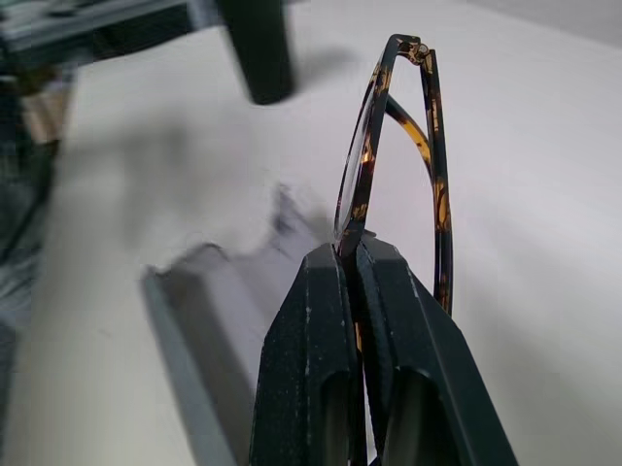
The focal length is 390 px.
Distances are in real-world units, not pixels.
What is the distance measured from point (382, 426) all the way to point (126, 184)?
373 millimetres

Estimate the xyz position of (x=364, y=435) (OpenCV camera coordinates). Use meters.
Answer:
(0.010, 0.036, 0.067)

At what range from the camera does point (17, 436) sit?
8.47 inches

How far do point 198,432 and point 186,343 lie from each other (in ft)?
0.172

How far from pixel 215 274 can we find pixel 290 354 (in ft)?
0.675

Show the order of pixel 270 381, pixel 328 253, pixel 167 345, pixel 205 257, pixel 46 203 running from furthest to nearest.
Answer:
pixel 46 203 → pixel 205 257 → pixel 167 345 → pixel 328 253 → pixel 270 381

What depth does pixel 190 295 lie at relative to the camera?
0.245 m

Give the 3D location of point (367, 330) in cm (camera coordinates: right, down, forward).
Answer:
(1.1, 1.8, 7.0)

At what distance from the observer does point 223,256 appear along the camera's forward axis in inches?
10.74

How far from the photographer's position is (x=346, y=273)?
85mm

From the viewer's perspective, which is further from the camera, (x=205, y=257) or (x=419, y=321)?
(x=205, y=257)

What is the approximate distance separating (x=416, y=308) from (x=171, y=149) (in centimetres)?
39.1

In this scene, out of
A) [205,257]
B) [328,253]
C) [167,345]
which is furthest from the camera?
[205,257]

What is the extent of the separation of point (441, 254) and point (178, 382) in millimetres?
152

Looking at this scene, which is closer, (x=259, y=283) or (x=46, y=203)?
(x=259, y=283)

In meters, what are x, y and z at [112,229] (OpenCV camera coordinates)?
(-0.169, -0.001, 0.329)

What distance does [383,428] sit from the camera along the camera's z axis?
63 mm

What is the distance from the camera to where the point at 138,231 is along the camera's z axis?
1.049 ft

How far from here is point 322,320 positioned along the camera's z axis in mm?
65

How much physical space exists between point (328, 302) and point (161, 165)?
1.191 feet

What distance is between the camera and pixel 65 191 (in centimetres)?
38.8

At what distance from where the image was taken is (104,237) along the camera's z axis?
324 mm

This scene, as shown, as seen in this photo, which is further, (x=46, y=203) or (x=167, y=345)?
(x=46, y=203)
